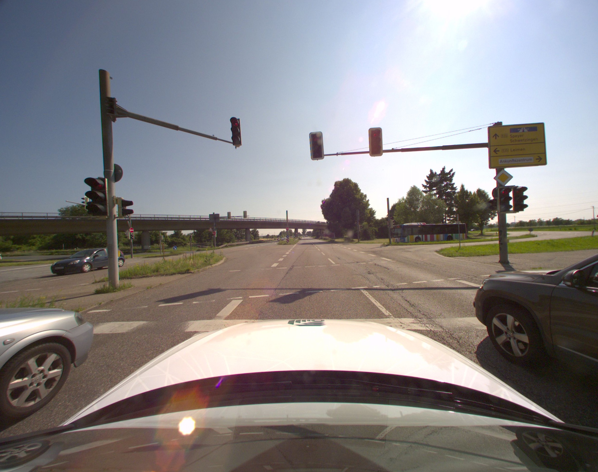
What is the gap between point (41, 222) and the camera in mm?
35660

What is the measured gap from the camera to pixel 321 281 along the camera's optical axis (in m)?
7.33

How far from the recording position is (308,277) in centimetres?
839

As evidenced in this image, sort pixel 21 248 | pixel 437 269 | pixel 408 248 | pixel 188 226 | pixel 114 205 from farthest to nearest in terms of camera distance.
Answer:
pixel 21 248 → pixel 188 226 → pixel 408 248 → pixel 437 269 → pixel 114 205

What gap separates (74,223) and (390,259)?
5288 cm

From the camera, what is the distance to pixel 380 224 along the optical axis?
258 feet

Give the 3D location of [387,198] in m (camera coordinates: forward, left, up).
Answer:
(30.51, -11.50, 4.83)

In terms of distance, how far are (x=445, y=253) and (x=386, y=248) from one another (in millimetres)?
8684

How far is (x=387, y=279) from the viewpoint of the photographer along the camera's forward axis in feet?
24.6

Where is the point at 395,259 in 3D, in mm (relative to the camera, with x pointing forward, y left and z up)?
(13526, -5598, -1455)

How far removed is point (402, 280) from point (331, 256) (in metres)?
9.37

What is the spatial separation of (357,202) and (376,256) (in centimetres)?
3659

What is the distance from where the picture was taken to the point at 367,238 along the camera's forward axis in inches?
2485

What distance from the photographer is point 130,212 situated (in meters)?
7.11

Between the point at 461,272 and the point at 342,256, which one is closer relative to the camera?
the point at 461,272

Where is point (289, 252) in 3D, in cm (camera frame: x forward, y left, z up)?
(2268, 140, -173)

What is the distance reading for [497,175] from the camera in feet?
35.5

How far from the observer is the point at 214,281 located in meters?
7.91

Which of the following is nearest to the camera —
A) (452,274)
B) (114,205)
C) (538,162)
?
(114,205)

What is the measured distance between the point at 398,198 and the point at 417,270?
43.7 m

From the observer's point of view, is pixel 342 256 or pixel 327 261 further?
pixel 342 256

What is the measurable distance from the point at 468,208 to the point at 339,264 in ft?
171

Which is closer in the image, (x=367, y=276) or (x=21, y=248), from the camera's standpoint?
(x=367, y=276)
